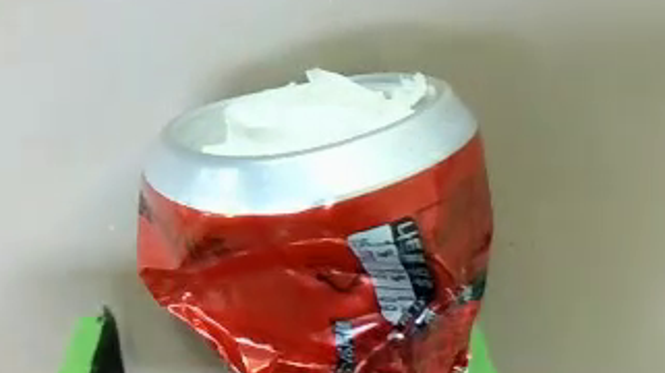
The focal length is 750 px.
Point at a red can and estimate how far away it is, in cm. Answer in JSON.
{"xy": [315, 322], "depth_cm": 10.1}
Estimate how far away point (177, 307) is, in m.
0.11
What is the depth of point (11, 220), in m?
0.16
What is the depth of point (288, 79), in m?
0.14
